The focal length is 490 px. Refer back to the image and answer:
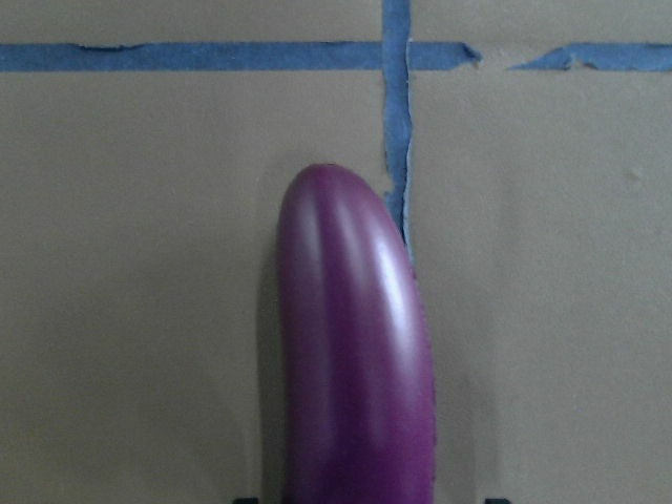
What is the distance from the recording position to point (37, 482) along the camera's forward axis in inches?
6.22

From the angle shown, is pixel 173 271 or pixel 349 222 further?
pixel 173 271

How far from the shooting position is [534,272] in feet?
0.537

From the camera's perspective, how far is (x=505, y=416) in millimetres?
160

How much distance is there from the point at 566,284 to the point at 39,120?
18.7cm

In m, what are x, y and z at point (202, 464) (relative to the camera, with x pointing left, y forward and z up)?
(0.044, 0.158, -0.068)

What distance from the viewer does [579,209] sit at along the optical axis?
0.165m

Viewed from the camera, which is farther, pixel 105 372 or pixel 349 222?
pixel 105 372

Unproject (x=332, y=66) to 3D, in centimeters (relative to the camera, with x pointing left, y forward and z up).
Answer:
(0.1, 16.8, 6.5)

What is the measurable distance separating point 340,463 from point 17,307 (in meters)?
0.119

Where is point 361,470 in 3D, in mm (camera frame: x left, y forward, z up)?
(-6, 124, -55)

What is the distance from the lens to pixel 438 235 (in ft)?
0.539

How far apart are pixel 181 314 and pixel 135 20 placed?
0.336ft

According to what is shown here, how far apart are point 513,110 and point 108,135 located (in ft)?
0.454

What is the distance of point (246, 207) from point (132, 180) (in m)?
0.039

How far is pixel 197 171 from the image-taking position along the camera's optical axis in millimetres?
165

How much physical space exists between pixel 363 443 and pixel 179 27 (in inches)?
5.79

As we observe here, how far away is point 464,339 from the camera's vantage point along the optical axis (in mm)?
162

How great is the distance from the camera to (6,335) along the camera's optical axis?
0.529 ft

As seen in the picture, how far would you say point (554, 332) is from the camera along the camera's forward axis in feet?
0.532
